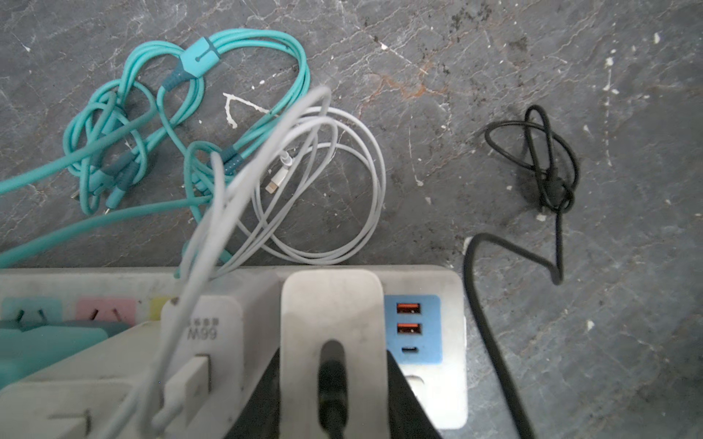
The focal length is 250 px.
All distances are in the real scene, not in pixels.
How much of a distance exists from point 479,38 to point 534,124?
0.068 metres

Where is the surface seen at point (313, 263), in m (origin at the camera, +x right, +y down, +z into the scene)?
(-0.016, 0.028, 0.163)

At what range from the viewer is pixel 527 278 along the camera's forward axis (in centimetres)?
16.2

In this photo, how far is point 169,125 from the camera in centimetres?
16.1

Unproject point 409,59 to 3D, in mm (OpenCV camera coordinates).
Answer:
(51, -105, 173)

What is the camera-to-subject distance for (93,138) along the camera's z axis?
155mm

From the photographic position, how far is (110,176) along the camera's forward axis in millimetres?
155

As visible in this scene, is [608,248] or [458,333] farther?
[608,248]

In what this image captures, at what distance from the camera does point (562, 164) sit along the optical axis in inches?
6.56

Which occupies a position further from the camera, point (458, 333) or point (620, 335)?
point (620, 335)

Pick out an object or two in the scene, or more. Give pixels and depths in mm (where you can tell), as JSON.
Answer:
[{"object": "black cable knot", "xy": [547, 164]}, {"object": "white power strip", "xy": [452, 288], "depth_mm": 133}, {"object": "white cable coil", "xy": [342, 190]}, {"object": "white plug", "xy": [331, 300], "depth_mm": 74}]

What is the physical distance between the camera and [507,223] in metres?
0.165

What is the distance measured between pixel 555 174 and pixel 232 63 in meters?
0.234

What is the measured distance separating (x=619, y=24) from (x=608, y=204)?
11.9cm

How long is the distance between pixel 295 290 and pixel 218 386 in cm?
4.3

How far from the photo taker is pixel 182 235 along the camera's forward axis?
0.169 m

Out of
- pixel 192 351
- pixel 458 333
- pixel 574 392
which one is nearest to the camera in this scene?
pixel 192 351

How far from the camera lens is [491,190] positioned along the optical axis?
0.166 meters
